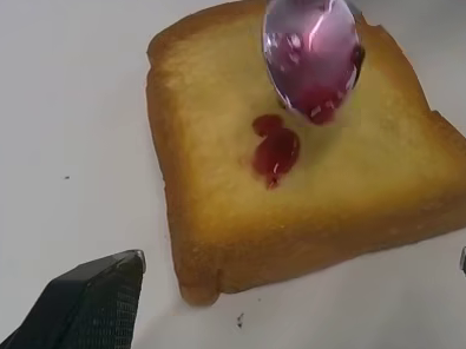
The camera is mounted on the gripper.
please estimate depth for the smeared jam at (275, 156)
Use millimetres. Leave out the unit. 163
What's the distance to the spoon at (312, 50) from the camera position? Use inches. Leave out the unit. 4.8
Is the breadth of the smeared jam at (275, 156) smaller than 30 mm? Yes
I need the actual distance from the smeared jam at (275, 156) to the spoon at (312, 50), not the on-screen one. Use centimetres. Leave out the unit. 4.7
